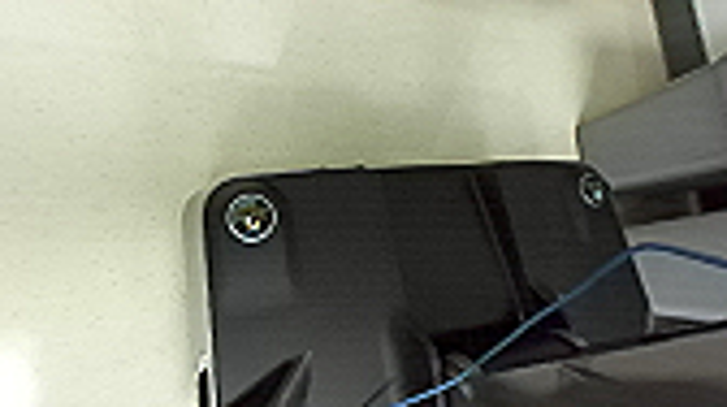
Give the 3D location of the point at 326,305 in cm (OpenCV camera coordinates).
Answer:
(-4.1, 11.5, 44.4)

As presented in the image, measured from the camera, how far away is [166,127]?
702 millimetres

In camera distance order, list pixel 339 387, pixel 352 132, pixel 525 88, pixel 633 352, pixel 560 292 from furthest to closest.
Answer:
pixel 525 88 > pixel 352 132 > pixel 560 292 > pixel 339 387 > pixel 633 352

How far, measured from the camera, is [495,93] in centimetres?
100.3

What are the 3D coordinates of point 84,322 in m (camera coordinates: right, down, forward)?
(-0.434, 0.185, 0.610)

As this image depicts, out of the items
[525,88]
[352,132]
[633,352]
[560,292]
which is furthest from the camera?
[525,88]

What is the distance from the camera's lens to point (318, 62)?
840mm

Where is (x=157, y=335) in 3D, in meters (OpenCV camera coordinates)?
(-0.333, 0.214, 0.636)

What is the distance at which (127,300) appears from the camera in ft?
2.08

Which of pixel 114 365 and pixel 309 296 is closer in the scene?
pixel 309 296

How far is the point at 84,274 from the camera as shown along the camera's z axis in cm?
62.2

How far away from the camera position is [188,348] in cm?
64.5

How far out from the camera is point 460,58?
3.224 feet

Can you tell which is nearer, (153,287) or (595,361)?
(595,361)

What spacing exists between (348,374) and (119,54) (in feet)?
2.22

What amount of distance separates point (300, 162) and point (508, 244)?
1.379 ft

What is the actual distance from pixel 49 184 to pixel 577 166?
856mm

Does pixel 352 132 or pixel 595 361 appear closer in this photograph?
pixel 595 361

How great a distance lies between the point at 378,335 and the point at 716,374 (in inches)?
11.62

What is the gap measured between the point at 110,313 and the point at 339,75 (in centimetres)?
61.7

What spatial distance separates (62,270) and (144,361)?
0.19 m

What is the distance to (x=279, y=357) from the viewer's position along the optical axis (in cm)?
41.6

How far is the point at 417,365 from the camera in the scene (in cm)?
42.8
